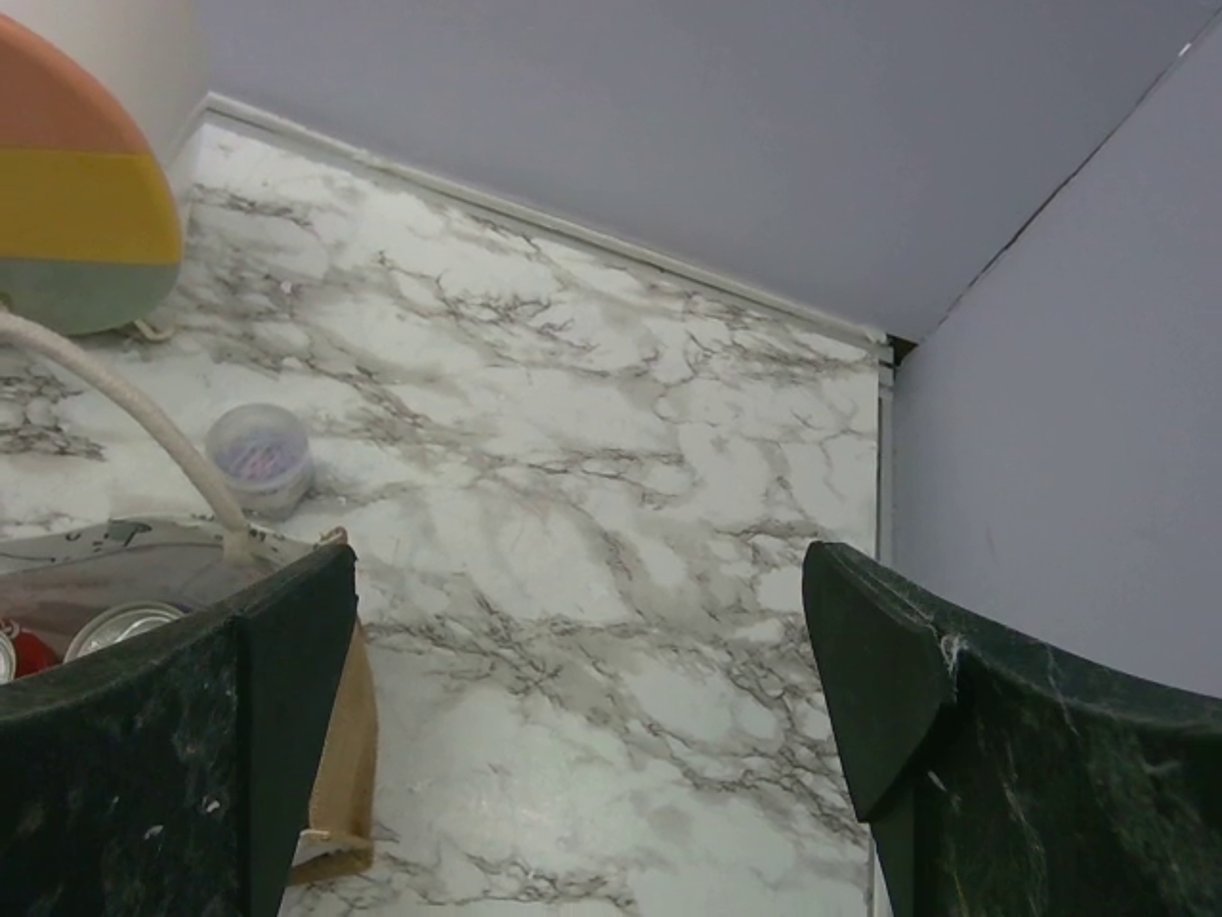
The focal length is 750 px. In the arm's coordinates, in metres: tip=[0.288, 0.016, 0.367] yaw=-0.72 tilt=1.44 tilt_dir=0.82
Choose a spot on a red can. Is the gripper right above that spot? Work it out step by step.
Red can: pixel (27, 648)
Where the gripper would land: (450, 803)
Offset right in the image ~ -0.198 m
Offset up in the image ~ 0.044 m
Image right, in the arm's axes = (cos(yaw), sin(yaw)) = (cos(-0.72), sin(-0.72)) = (0.752, -0.659)
Image up, in the arm's axes = (-sin(yaw), cos(yaw)) = (0.659, 0.752)
Move = offset right * image right + offset up * image up = -0.198 * (0.752, -0.659) + 0.044 * (0.659, 0.752) = (-0.120, 0.164) m
Target = tip + move = (0.288, 0.016) + (-0.120, 0.164) = (0.168, 0.180) m
Distance to move = sqrt((-0.120)**2 + 0.164**2) = 0.203 m
Lined up (within 0.02 m)? 0.203 >= 0.02, so no
